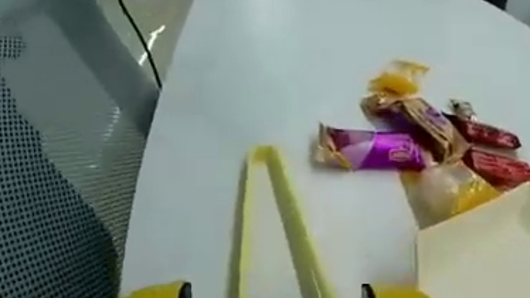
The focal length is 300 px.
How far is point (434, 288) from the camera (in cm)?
13.3
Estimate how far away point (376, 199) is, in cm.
18.6
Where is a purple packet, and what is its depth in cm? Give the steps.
Pixel: (345, 148)
Endpoints: (371, 168), (374, 133)
Size in the image = √((374 - 371)² + (168 - 133)²) = 35 px
True size ≈ 2.5 cm
Distance = focal length × true size / size in the image = 300 × 2.5 / 35 = 21.4 cm
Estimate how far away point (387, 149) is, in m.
0.200
